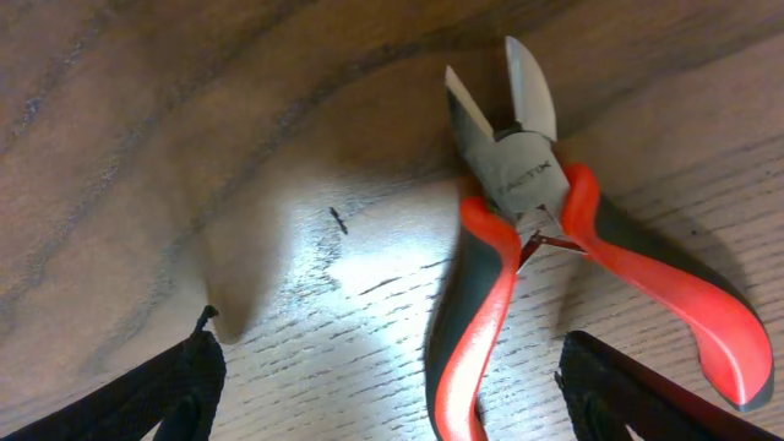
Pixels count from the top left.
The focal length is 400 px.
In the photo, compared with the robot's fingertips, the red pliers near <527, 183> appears higher.
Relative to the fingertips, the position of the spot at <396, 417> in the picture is lower.
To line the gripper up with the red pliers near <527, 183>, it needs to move 2.5cm to the right.
